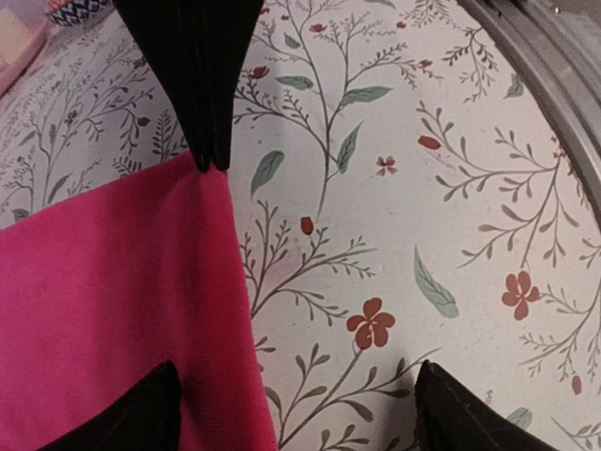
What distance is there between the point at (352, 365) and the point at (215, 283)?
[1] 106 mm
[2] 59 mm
2
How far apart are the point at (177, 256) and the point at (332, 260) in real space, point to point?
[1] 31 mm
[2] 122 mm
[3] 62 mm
3
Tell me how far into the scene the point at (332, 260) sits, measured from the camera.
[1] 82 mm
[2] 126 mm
2
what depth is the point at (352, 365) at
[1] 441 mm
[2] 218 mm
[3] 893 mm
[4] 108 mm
4
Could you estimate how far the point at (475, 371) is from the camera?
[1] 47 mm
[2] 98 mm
2
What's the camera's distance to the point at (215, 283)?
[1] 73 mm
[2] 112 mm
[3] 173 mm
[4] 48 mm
2
